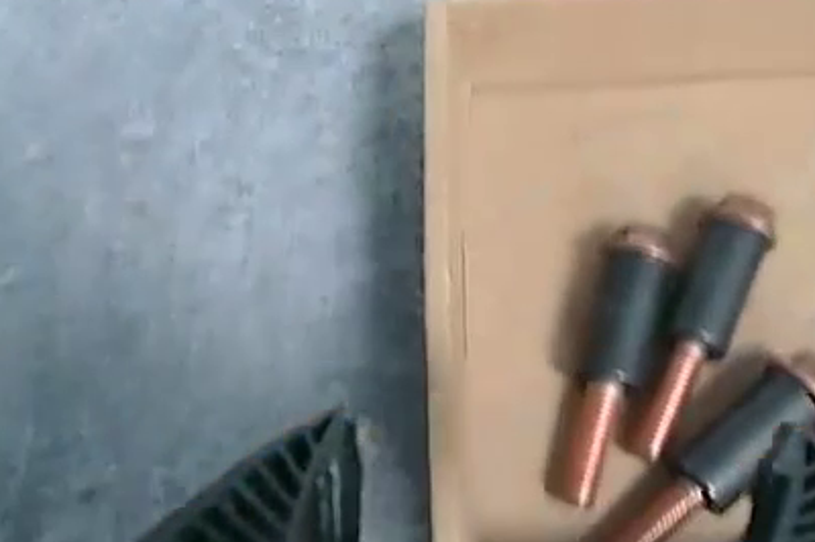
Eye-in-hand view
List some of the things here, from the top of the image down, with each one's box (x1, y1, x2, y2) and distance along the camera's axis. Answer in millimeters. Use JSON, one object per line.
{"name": "copper bolt", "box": [628, 338, 707, 463], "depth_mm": 223}
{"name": "copper bolt", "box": [554, 381, 626, 507], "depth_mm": 224}

